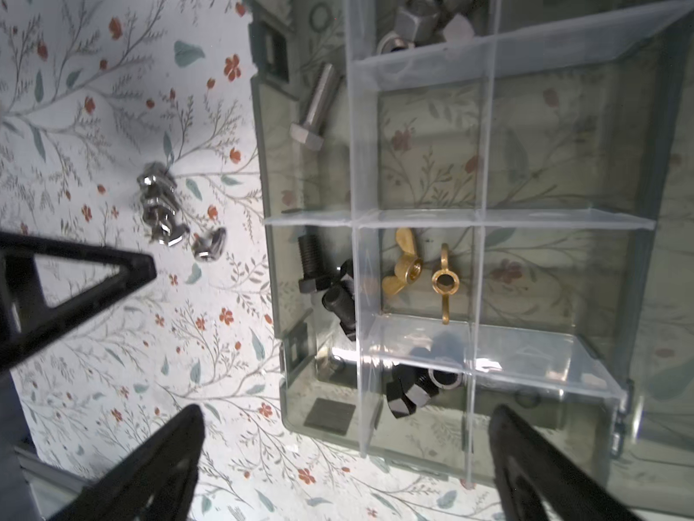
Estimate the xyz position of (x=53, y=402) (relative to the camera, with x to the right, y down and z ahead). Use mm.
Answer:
(-438, 198, 442)

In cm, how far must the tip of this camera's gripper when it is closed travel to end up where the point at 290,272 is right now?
12.9

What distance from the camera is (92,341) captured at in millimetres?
371

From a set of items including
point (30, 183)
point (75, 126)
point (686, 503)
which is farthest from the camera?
point (30, 183)

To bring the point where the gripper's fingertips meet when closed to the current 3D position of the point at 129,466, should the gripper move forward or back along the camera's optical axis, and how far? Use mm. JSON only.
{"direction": "back", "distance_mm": 30}

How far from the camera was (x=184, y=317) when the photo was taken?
0.997 ft

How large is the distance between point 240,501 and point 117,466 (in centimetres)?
35.7

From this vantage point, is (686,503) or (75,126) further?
(75,126)

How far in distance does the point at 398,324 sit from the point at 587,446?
0.421 ft

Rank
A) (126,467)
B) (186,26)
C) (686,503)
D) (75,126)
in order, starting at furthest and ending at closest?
(75,126) > (186,26) > (686,503) > (126,467)

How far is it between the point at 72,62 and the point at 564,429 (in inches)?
19.84

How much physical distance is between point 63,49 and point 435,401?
17.72 inches

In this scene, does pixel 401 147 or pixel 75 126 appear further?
pixel 75 126

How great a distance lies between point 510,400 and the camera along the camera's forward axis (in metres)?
0.208

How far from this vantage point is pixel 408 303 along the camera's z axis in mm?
218

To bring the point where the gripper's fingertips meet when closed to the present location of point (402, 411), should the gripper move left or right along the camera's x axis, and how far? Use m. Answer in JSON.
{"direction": "right", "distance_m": 0.040}

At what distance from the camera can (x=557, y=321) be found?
18.7 centimetres

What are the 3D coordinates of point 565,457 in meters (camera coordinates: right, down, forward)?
(0.054, 0.046, 0.073)

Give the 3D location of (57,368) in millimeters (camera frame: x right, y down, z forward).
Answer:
(-406, 142, 415)

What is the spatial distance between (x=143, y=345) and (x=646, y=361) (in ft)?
1.454

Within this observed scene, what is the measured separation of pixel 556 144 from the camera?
165 millimetres

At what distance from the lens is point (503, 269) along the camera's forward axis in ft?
0.625

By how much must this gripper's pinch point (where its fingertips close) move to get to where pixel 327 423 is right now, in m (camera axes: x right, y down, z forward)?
(-0.014, 0.066, 0.128)

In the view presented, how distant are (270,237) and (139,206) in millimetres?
190

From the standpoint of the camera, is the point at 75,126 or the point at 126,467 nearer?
the point at 126,467

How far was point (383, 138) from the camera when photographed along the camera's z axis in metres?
0.196

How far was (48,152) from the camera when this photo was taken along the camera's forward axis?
12.50 inches
